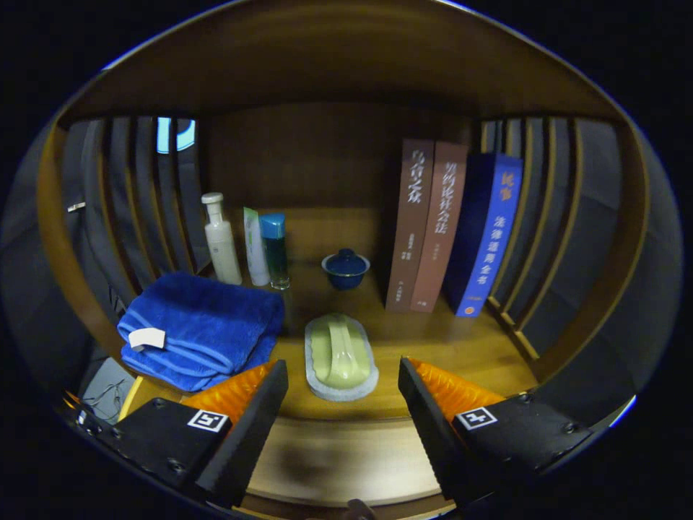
distance from camera to the spot at (340, 353)? Report lengths in mm. Use a full sentence. Seen from the camera, the spot at (340, 353) lies at a depth of 204 mm.
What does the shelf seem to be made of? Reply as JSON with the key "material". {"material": "wood"}
How far into the scene is pixel (234, 263), counting from the camera? Report lengths in mm. Tell me briefly. The camera sees pixel (234, 263) at a depth of 368 mm.
Distance of the soft folded blue towel at (201, 328) from the lens? Report lengths in mm. Use a full sentence. From where the picture was taken, the soft folded blue towel at (201, 328) is about 206 mm away.
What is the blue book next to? The blue book is next to two reddish-brown books.
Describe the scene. A gripper with two black and orange fingers faces a brown shelf with slatted sides. On the shelf are a folded cloth, some bottles and a tube, a small lidded pot, a pale green item and three thick upright books. The surroundings beyond the shelf are dark.
